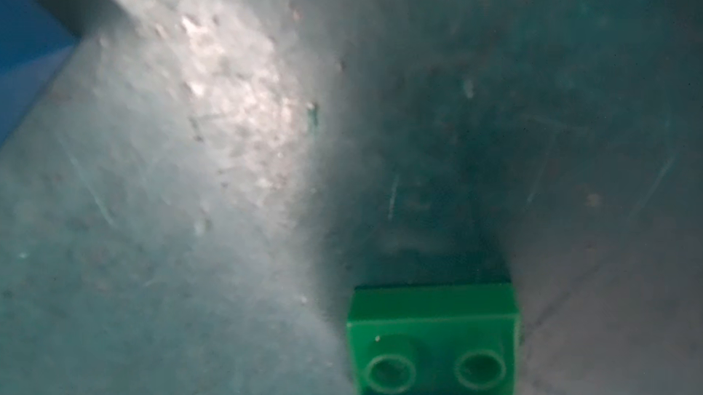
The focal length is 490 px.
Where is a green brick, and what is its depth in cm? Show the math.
Location: (432, 342)
Opposite edges: (348, 338), (515, 344)
Size in pixels = sqrt((515 - 348)^2 + (344 - 338)^2) = 167 px
Actual size ≈ 3.1 cm
Distance = focal length * actual size / size in pixels = 490 * 3.1 / 167 = 9.1 cm
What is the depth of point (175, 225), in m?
0.089
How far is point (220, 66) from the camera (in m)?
0.076
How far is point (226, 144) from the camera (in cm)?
8.2
